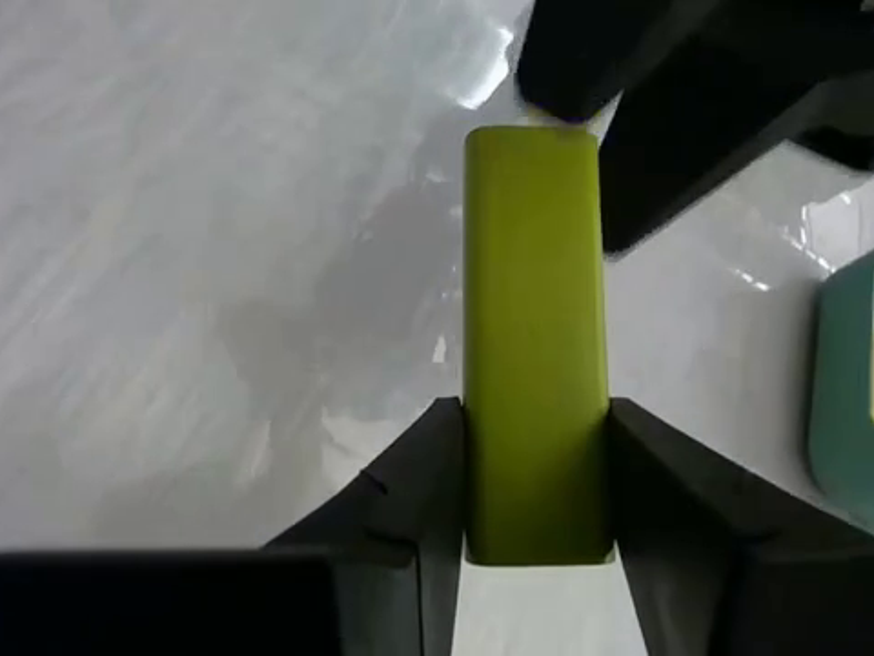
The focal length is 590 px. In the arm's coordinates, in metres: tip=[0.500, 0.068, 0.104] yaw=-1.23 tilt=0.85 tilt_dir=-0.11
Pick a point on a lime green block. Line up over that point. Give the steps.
Lime green block: pixel (534, 338)
Going straight down, the gripper lands at: (528, 430)
Error right in the image ≈ -0.007 m
Error up in the image ≈ 0.012 m
Image right, in the arm's axes = (cos(yaw), sin(yaw)) = (cos(-1.23), sin(-1.23)) = (0.334, -0.942)
Image up, in the arm's axes = (-sin(yaw), cos(yaw)) = (0.942, 0.334)
Move = error right × image right + error up × image up = -0.007 × (0.334, -0.942) + 0.012 × (0.942, 0.334) = (0.009, 0.011) m
Target = tip + move = (0.500, 0.068) + (0.009, 0.011) = (0.509, 0.079) m
Length of the move = √(0.009² + 0.011²) = 0.014 m
Lined up before the move (within 0.02 m)? 0.014 < 0.02, so yes
